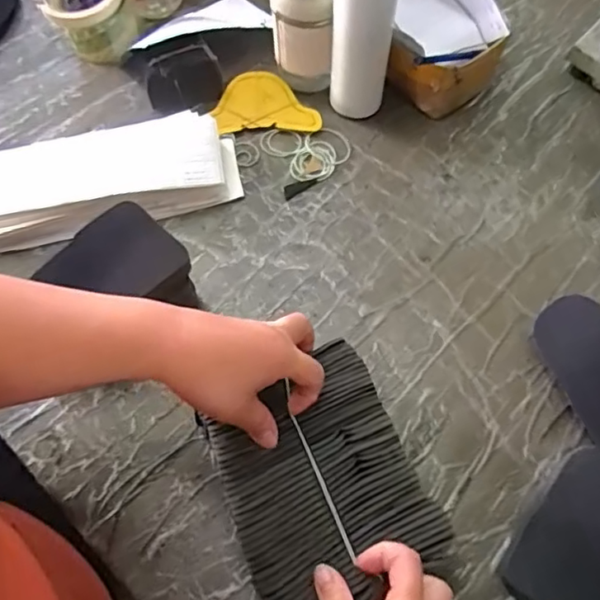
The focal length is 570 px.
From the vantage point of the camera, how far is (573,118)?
26.04 inches

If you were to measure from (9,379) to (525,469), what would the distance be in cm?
41.9

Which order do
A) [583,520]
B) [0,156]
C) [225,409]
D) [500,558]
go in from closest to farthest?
1. [225,409]
2. [500,558]
3. [583,520]
4. [0,156]

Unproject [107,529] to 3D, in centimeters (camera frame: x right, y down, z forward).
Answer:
(-15.4, 18.3, 51.4)

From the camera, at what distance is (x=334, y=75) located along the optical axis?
25.09 inches

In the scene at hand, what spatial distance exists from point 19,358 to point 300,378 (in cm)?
18.1

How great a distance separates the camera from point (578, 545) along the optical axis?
542 millimetres

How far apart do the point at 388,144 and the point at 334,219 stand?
0.124 m

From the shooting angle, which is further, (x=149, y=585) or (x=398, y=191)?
(x=398, y=191)

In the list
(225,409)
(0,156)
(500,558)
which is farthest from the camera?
(0,156)

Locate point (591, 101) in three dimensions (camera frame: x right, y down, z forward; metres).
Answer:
(0.374, -0.253, 0.671)

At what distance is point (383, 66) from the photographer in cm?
60.3

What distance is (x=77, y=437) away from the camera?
54.4cm

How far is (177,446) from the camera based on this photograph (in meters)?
0.539

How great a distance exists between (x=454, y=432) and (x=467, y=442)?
15mm

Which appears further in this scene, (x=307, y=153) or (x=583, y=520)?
(x=307, y=153)

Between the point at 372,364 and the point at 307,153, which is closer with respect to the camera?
the point at 372,364

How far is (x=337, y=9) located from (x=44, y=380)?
1.464ft

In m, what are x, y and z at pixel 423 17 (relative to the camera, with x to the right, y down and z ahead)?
(0.156, -0.355, 0.663)

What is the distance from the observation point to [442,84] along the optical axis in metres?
0.618

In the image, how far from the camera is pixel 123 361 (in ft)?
1.230

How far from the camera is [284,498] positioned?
1.421 ft

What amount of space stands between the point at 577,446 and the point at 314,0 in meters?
0.505
